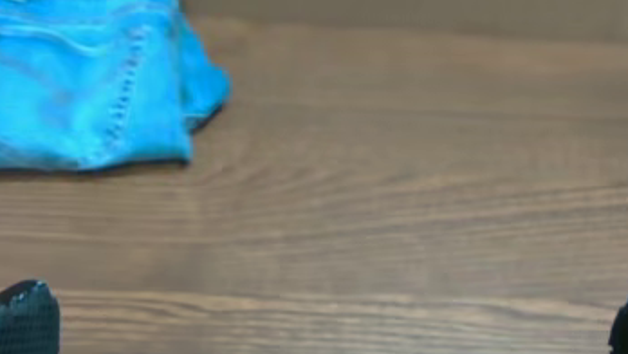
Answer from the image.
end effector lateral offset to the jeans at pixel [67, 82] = 216 millimetres to the left
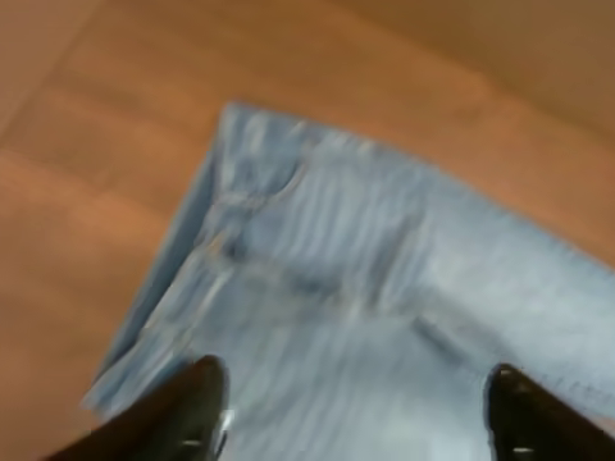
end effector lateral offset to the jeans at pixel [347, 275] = 13 millimetres to the left
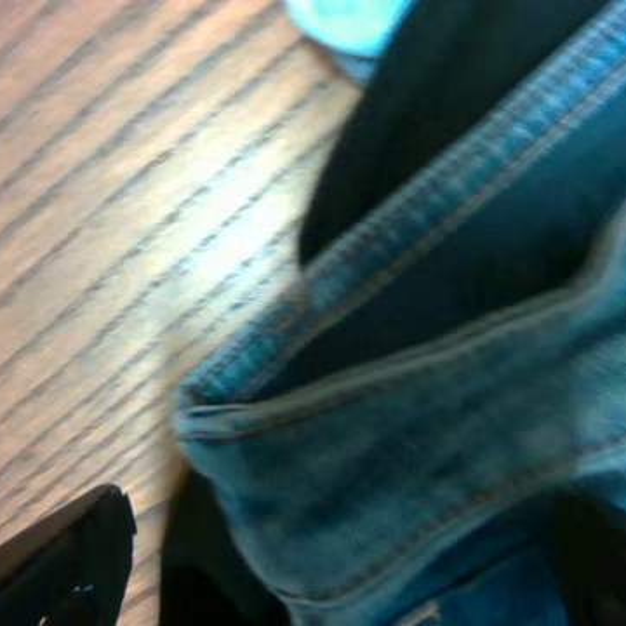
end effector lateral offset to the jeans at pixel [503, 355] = 28 millimetres to the right
